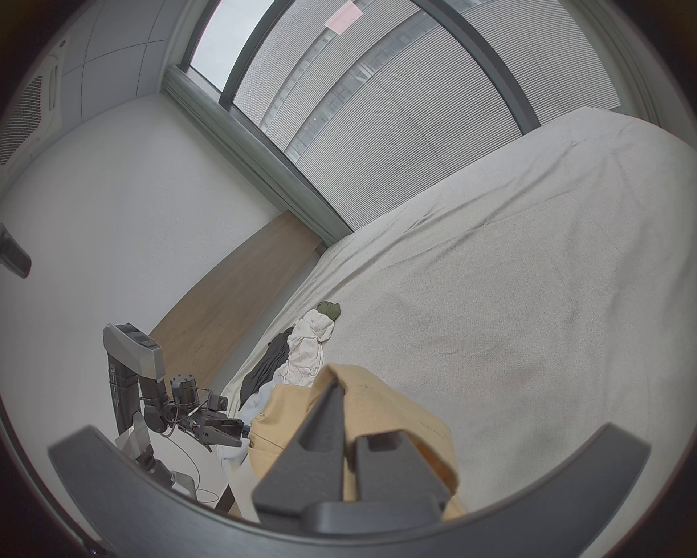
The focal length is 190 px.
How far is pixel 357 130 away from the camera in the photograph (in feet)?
3.34

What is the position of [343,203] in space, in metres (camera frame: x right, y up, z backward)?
(-0.031, 0.596, -1.417)

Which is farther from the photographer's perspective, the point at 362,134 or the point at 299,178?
the point at 299,178

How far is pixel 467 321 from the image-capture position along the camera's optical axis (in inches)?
10.23

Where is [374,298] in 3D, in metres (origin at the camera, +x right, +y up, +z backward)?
(0.074, -0.050, -0.507)

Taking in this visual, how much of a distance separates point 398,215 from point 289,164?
997 millimetres

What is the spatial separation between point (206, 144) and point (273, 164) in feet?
2.49

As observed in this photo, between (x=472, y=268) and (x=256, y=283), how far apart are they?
3.703 ft

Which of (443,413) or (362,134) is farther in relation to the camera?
(362,134)

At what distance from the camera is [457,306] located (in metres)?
0.29

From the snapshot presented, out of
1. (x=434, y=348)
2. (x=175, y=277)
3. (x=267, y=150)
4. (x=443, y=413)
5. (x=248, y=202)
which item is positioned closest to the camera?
(x=443, y=413)

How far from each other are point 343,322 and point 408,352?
255 mm

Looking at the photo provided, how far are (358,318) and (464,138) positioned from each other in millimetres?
1145

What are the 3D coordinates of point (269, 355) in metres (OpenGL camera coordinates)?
(-0.285, -0.278, -0.633)

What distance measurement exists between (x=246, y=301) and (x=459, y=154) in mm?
1525

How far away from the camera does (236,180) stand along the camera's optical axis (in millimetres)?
1295

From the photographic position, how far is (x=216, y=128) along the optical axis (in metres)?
1.04

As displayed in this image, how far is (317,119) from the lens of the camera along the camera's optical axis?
1045mm

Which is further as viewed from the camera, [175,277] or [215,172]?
[215,172]

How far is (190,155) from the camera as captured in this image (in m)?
1.05

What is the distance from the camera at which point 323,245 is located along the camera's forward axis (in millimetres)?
1588

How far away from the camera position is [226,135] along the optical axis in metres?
1.08

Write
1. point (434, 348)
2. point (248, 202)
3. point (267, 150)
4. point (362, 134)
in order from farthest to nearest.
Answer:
point (248, 202) → point (267, 150) → point (362, 134) → point (434, 348)
